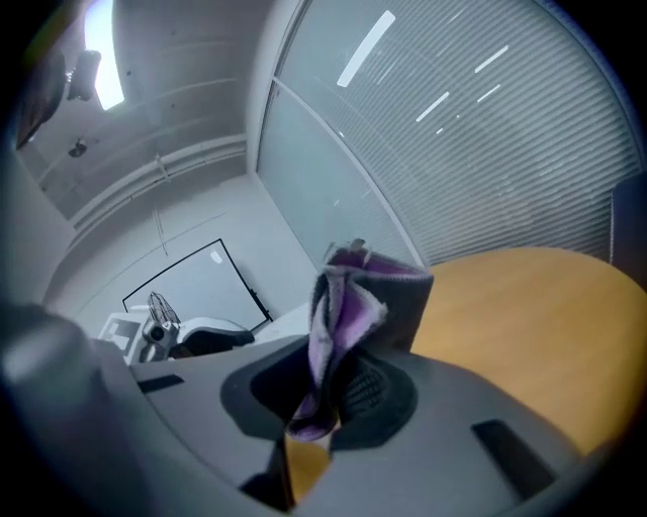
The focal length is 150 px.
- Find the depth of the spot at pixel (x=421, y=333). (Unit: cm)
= 34.3
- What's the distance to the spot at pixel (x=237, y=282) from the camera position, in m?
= 1.289
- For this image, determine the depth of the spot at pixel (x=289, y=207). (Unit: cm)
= 146.8
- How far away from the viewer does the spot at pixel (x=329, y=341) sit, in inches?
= 2.7
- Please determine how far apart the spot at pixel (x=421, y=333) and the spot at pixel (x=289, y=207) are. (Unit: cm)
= 145.7
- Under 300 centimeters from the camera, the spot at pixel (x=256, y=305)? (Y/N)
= Y
